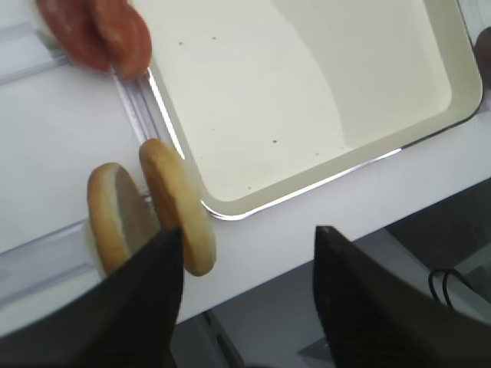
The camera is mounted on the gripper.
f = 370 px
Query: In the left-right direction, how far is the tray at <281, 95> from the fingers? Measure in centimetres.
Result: I'd say 2.9 centimetres to the right.
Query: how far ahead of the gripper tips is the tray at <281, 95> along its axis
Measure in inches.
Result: About 7.5 inches.
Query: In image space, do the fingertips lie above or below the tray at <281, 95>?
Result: The fingertips appear below the tray at <281, 95> in the frame.
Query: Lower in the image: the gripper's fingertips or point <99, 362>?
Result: In the image, point <99, 362> appears lower than the gripper's fingertips.
